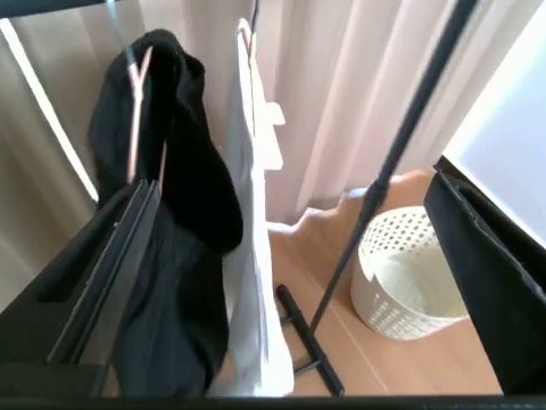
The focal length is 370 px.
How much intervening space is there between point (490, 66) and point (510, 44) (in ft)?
0.236

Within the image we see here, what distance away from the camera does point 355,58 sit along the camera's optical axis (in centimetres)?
80.9

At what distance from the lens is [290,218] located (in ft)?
4.376

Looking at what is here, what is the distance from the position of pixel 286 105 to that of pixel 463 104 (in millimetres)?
731

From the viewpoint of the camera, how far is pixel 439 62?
1.110ft

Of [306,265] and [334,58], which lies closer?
[334,58]

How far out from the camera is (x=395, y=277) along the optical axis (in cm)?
128.6

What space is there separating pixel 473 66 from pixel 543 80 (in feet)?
0.684

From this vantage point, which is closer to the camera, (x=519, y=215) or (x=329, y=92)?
(x=329, y=92)

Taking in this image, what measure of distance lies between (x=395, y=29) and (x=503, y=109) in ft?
2.229

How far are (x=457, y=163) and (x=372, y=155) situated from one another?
1.632 feet

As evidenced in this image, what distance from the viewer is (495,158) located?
4.355 feet

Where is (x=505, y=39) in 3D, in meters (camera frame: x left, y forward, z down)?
(-0.665, 1.058, -0.474)

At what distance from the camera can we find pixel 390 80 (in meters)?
0.930

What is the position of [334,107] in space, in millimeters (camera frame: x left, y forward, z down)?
(-155, 923, -244)

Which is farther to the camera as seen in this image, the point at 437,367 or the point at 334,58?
the point at 437,367

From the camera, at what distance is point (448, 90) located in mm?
1139

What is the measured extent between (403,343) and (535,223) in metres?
0.626

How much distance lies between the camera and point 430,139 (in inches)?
53.93

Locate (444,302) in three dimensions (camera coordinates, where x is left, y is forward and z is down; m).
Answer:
(-0.535, 1.154, 0.304)

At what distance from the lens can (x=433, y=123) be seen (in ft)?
4.161
